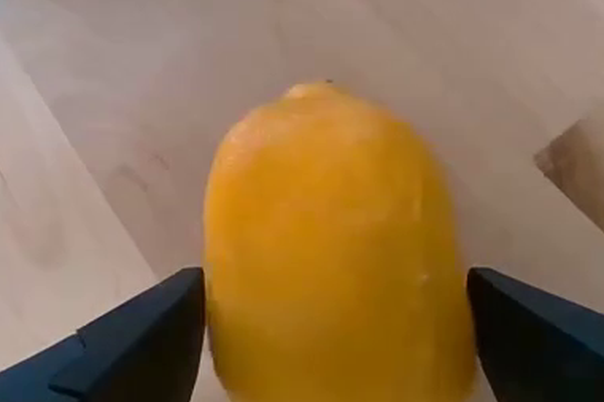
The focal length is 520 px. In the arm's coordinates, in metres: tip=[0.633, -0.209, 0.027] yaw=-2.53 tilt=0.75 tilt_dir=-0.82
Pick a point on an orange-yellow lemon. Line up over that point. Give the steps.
Orange-yellow lemon: pixel (336, 285)
Spot straight below the gripper: (341, 299)
Offset right in the picture: about 0.001 m
Offset up in the picture: about -0.004 m
Picture right, in the arm's axes = (cos(yaw), sin(yaw)) = (cos(-2.53), sin(-2.53)) = (-0.819, -0.574)
Picture up, in the arm's axes = (-sin(yaw), cos(yaw)) = (0.574, -0.819)
Move = offset right * picture right + offset up * picture up = 0.001 * (-0.819, -0.574) + (-0.004) * (0.574, -0.819) = (-0.003, 0.003) m
Goal = tip + move = (0.633, -0.209) + (-0.003, 0.003) = (0.630, -0.206) m
Distance to move = sqrt((-0.003)^2 + 0.003^2) = 0.004 m
Already lined up (within 0.02 m)? 0.004 < 0.02, so yes
